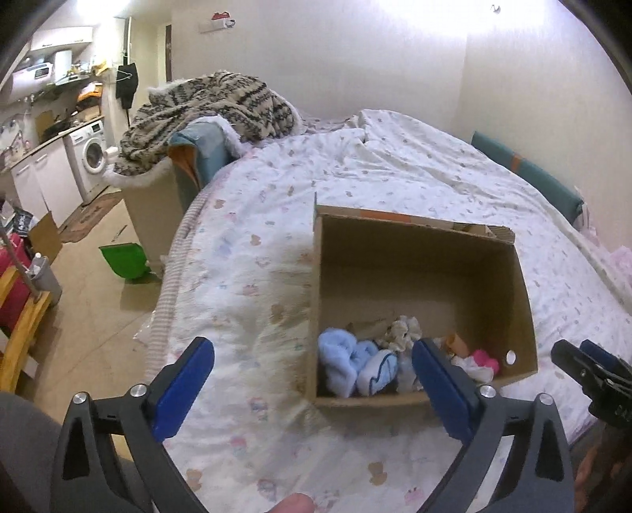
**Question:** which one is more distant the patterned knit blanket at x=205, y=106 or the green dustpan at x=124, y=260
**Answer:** The green dustpan, it's more distant.

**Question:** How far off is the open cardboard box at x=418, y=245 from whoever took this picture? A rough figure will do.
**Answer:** About 28 cm.

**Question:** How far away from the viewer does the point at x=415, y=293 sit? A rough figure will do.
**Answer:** The camera is 33 cm from the point at x=415, y=293.

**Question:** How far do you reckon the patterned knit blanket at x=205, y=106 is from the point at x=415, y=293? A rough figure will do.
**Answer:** Close to 71 cm.

